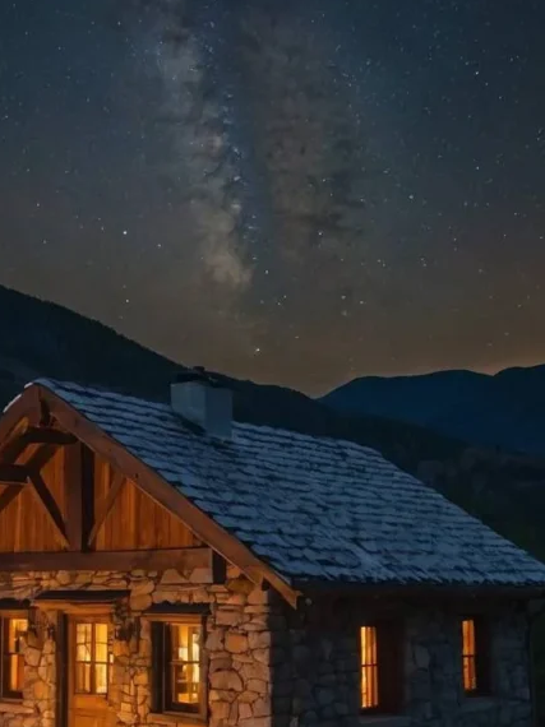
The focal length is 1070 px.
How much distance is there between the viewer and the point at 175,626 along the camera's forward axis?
42.2 ft

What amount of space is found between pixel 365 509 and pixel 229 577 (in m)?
3.58

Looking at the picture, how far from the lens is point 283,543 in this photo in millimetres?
11926

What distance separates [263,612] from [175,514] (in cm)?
151

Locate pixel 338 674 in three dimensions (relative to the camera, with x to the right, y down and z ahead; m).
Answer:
(0.78, 3.61, 12.26)

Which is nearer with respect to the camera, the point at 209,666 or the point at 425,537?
the point at 209,666

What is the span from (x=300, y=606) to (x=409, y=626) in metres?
2.36

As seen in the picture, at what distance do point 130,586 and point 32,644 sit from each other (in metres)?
2.08

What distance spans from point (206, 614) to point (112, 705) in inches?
87.8

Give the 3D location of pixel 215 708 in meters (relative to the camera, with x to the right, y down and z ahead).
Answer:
(-0.65, 3.93, 11.93)

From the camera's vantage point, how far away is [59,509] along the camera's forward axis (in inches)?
564

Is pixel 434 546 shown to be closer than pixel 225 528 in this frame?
No

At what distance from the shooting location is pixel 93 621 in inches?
547

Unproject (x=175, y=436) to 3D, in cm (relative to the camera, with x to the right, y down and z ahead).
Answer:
(-126, 96, 1394)

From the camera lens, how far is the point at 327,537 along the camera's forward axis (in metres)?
13.0

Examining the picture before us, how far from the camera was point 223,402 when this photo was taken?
15.2m

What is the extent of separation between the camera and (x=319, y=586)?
37.5 feet

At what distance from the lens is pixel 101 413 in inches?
518

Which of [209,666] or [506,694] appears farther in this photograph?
[506,694]

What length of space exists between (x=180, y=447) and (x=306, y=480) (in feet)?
7.41

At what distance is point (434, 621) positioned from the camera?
46.0 ft
